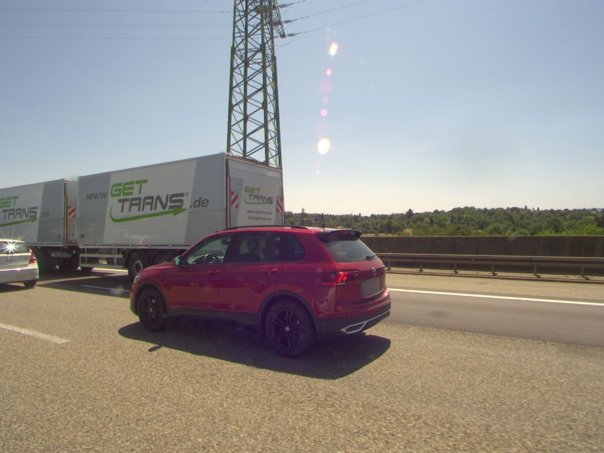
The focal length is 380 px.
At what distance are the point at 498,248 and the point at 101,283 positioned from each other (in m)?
14.3

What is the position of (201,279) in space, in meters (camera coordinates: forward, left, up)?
(5.47, 1.46, -0.74)

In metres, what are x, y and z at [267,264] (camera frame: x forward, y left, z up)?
(4.95, 0.45, -0.48)

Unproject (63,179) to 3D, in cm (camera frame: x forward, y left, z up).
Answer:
(1473, 920, 172)

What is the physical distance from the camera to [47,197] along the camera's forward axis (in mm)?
15262

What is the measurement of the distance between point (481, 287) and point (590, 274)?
4.93 m

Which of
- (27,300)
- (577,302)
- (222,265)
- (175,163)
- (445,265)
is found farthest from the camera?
(445,265)

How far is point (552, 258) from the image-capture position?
1347 cm

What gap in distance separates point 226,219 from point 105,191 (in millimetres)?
5702

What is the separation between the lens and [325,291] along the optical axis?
176 inches

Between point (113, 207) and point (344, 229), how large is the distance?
10.2 metres

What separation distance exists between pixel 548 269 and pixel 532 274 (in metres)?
0.74

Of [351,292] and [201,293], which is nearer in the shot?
[351,292]

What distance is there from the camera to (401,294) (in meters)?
9.80

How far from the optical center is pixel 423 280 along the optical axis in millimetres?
13076

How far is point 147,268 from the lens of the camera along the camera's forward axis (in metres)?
6.47

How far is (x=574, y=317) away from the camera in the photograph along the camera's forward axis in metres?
6.96

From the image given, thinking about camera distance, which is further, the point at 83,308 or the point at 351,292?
the point at 83,308

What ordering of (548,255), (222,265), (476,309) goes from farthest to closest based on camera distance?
(548,255) > (476,309) > (222,265)

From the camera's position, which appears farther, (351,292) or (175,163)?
(175,163)

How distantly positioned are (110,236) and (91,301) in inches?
174

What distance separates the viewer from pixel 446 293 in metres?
10.2

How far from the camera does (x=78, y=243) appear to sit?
14241 mm
